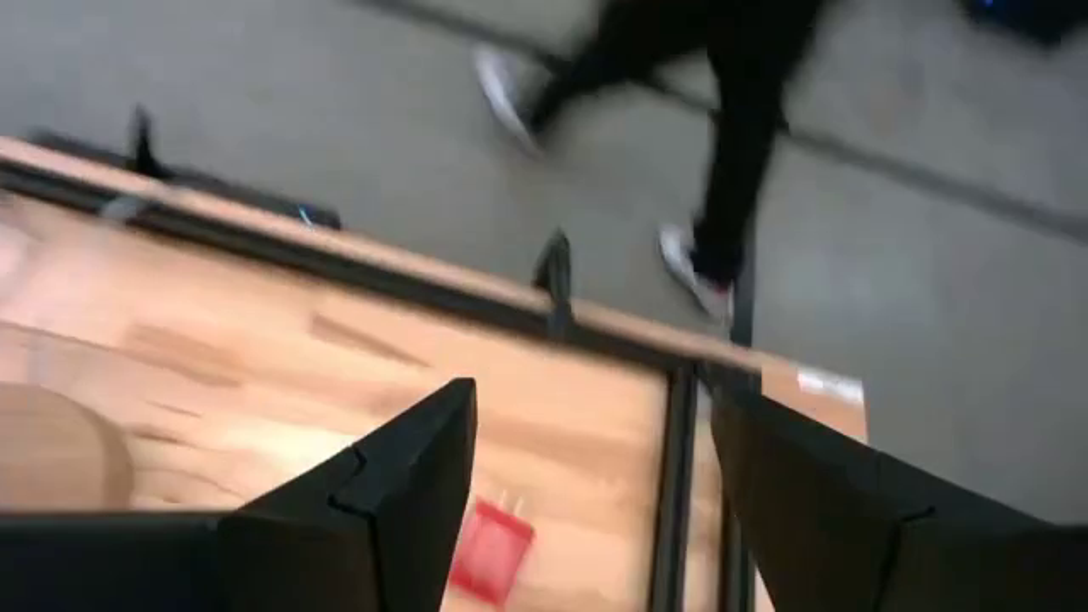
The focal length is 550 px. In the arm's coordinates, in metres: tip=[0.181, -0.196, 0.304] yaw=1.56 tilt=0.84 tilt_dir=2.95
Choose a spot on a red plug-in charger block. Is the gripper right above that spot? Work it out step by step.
Red plug-in charger block: pixel (497, 534)
Where the gripper would land: (467, 533)
Gap right in the image ≈ 0.019 m
Gap up in the image ≈ -0.002 m
Image right, in the arm's axes = (cos(yaw), sin(yaw)) = (cos(1.56), sin(1.56)) = (0.011, 1.000)
Image up, in the arm's axes = (-sin(yaw), cos(yaw)) = (-1.000, 0.011)
Move = gap right × image right + gap up × image up = 0.019 × (0.011, 1.000) + (-0.002) × (-1.000, 0.011) = (0.002, 0.019) m
Target = tip + move = (0.181, -0.196) + (0.002, 0.019) = (0.183, -0.177) m
Distance to move = √(0.002² + 0.019²) = 0.019 m
Lined up (within 0.02 m)? 0.019 < 0.02, so yes
